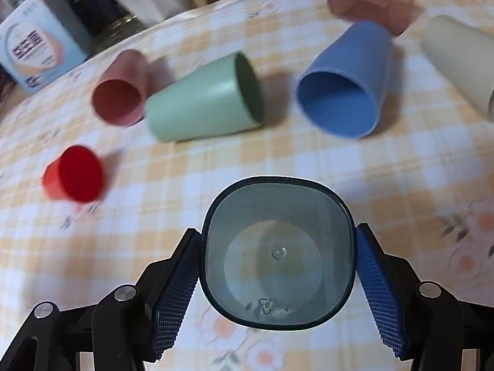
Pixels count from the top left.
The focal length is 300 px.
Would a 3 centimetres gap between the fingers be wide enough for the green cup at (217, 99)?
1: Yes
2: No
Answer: 2
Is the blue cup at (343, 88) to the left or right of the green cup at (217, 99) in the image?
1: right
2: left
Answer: 1
